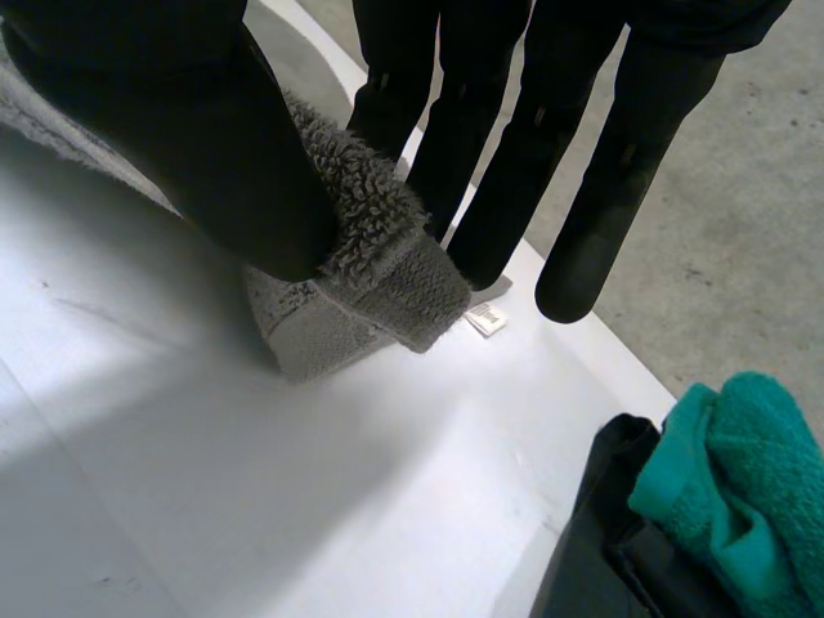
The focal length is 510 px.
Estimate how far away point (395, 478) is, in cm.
20.3
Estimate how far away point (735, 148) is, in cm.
50.3
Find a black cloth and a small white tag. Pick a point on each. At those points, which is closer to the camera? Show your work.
Black cloth: at (605, 542), depth ≈ 24.5 cm
Small white tag: at (488, 321), depth ≈ 36.3 cm
Depths: 24.5 < 36.3
Closer: black cloth
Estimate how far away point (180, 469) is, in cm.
15.0
